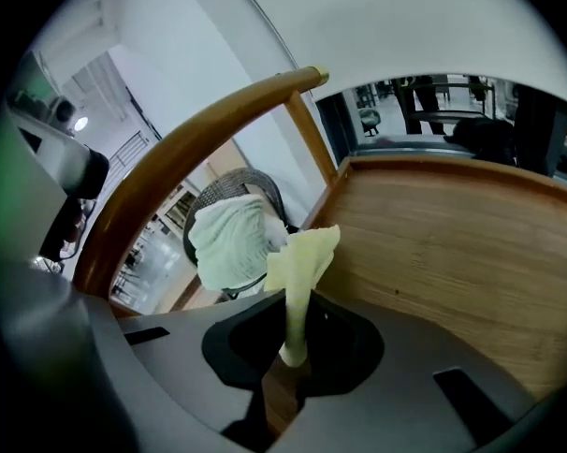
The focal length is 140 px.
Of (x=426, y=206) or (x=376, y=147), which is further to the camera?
(x=376, y=147)

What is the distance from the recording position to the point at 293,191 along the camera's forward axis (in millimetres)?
668

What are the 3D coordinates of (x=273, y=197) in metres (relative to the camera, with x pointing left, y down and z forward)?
(0.041, -0.122, 0.583)

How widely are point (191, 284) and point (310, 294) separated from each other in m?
1.425

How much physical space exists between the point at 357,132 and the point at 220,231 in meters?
0.943

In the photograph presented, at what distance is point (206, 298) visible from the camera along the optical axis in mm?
1045

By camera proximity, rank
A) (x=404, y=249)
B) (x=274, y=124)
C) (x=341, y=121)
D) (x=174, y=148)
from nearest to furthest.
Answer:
(x=174, y=148), (x=404, y=249), (x=274, y=124), (x=341, y=121)

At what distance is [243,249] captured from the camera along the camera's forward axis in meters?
0.446

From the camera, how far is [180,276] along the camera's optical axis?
1.262 m

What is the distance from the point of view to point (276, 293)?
10.0 centimetres

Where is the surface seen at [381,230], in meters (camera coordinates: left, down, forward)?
(-0.083, 0.004, 0.105)

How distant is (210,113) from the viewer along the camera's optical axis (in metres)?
0.070

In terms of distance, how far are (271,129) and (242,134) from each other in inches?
8.26

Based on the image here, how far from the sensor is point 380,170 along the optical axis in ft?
0.457

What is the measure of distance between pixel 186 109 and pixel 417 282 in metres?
1.253

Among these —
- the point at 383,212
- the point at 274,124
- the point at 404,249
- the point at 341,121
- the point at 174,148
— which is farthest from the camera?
the point at 341,121

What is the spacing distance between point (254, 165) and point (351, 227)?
71.1 cm

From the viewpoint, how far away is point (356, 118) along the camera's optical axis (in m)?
0.694

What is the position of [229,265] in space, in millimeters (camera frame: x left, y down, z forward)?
(183, 131, 464)

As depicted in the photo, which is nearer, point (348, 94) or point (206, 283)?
point (206, 283)

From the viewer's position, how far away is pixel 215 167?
1089 mm

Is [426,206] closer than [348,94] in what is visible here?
Yes

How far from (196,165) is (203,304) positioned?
1.302 meters
